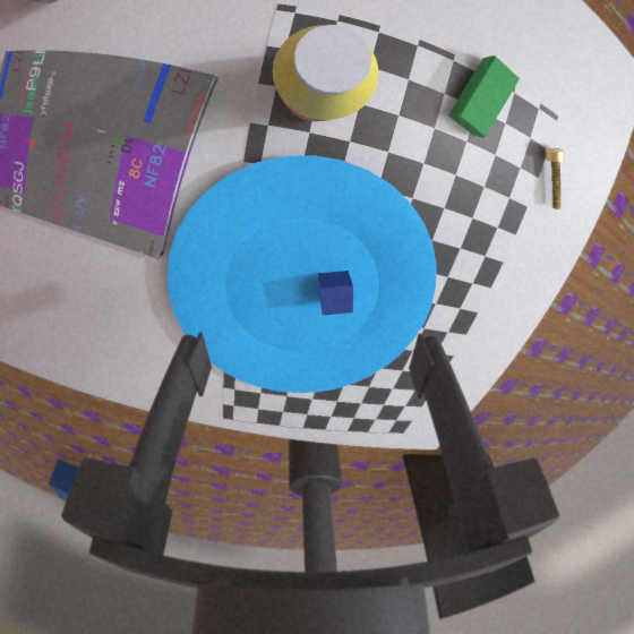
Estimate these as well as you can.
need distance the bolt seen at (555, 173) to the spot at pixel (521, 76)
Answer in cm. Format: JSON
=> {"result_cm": 9}
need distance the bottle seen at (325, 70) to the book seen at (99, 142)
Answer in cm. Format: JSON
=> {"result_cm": 20}
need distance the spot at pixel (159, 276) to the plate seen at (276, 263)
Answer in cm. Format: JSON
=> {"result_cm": 11}
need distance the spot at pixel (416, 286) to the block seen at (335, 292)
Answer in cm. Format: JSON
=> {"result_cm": 8}
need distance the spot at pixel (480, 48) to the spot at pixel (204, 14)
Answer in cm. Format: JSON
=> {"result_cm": 21}
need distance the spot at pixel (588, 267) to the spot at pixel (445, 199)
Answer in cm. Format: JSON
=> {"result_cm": 169}
